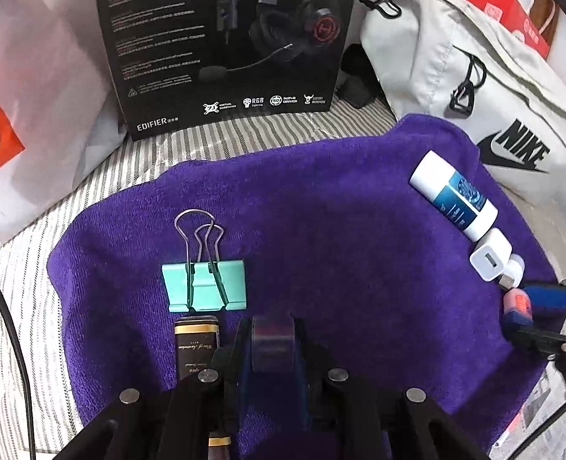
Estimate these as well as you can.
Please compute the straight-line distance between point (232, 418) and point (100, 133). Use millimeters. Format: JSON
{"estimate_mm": 235}
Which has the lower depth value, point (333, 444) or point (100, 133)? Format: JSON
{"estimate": "point (333, 444)"}
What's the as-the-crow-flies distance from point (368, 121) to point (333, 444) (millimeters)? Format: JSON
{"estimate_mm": 297}
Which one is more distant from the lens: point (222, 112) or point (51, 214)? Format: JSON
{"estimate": "point (222, 112)"}
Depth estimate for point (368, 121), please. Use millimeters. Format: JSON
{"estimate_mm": 266}
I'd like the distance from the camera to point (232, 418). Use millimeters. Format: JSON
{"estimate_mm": 56}
